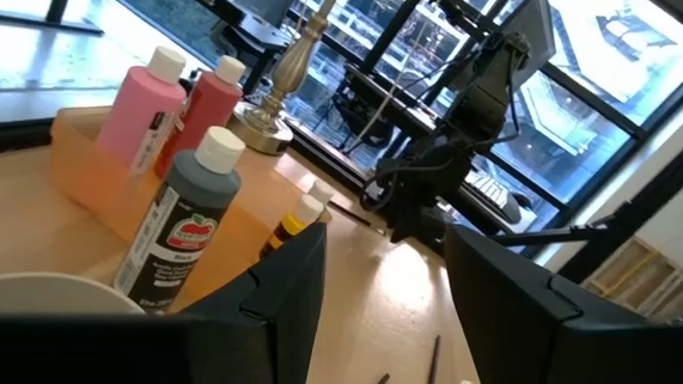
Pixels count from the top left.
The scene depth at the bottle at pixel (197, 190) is 25.7cm.
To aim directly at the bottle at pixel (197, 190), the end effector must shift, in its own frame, down.
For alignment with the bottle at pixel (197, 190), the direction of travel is left.
